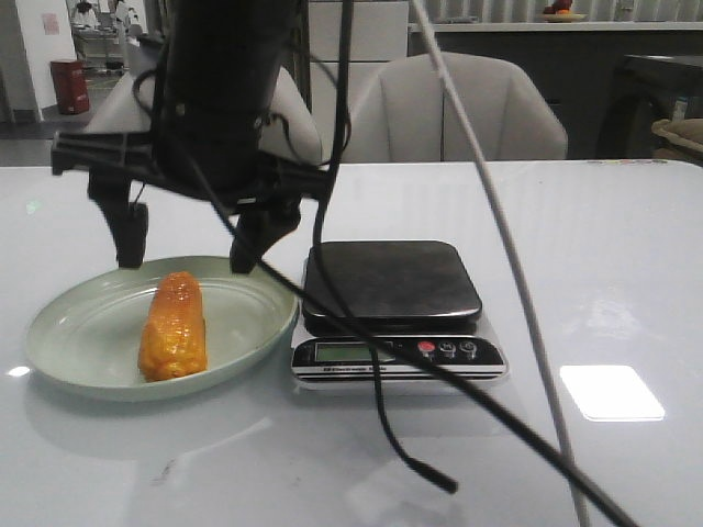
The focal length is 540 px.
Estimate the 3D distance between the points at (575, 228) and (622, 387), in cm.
32.8
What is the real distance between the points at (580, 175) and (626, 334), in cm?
52.0
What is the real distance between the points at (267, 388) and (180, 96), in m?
0.208
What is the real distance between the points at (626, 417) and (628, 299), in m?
0.177
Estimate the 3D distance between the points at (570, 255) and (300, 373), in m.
0.371
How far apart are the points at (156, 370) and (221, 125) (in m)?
0.164
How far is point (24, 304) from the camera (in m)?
0.490
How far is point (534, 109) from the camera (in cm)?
113.5
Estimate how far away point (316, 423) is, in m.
0.350
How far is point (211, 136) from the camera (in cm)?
27.6
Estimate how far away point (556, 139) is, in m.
1.098
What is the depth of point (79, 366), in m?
0.390
